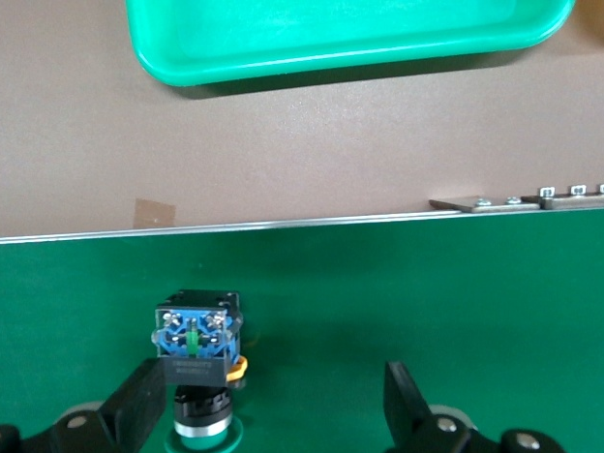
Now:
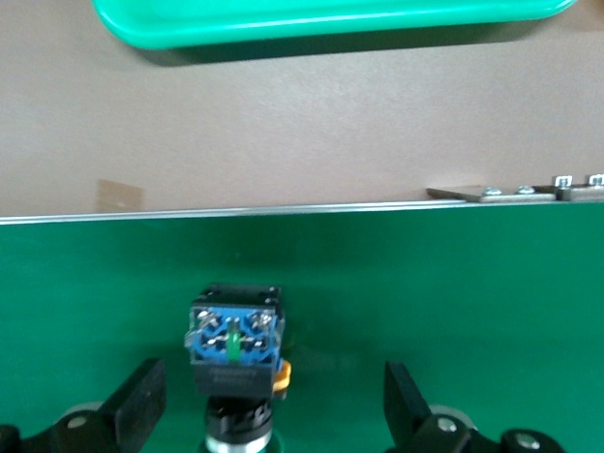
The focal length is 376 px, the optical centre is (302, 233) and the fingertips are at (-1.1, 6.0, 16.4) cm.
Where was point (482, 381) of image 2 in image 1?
[477, 378]
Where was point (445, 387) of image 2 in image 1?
[438, 383]
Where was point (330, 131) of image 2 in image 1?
[340, 150]
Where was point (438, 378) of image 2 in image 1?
[431, 375]
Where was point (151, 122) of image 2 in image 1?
[182, 147]
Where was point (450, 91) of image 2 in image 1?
[447, 112]
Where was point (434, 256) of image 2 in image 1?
[430, 261]
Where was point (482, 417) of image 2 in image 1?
[480, 414]
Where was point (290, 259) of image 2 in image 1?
[292, 268]
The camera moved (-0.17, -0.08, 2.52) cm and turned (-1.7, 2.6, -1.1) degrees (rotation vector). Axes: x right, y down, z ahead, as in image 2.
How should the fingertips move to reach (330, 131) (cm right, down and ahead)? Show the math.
Match in image 1: (340, 150)
Lens distortion: small
Corrected for the turn = (340, 150) rotated by (1.7, -2.6, 1.1) degrees = (325, 139)
Disparity in y = 139 − 131 = 8 px, too small to triangulate
Estimated depth ≈ 22.0 cm
Right of the camera = (x − centre x) × depth / focal length = (330 − 302) × 22.0 / 376 = 1.6 cm
Down from the camera = (y − centre y) × depth / focal length = (131 − 233) × 22.0 / 376 = -6.0 cm
Offset = (right, down, depth) − fingertips = (1.6, -6.0, 22.0) − (-1.1, 6.0, 16.4) = (2.7, -12.0, 5.6) cm
Would the fingertips close on that exact spot? no
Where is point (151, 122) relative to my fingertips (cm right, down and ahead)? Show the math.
Match in image 1: (182, 147)
Lens distortion: small
Corrected for the turn = (182, 147) rotated by (1.7, -2.6, 1.1) degrees = (164, 131)
Disparity in x = 164 − 151 = 13 px
Pixels from centre = 164 − 302 = -138 px
Depth = (focal length × move right − pixels from centre × move ahead) / disparity = (376 × (-0.17) − (-138) × 2.52) / 13 = (-63.92 − (-347.76)) / 13 = 283.84 / 13 = 21.8 cm
Right of the camera = (x − centre x) × depth / focal length = (151 − 302) × 21.8 / 376 = -8.8 cm
Down from the camera = (y − centre y) × depth / focal length = (122 − 233) × 21.8 / 376 = -6.4 cm
Offset = (right, down, depth) − fingertips = (-8.8, -6.4, 21.8) − (-1.1, 6.0, 16.4) = (-7.7, -12.4, 5.4) cm
Would the fingertips close on that exact spot? no
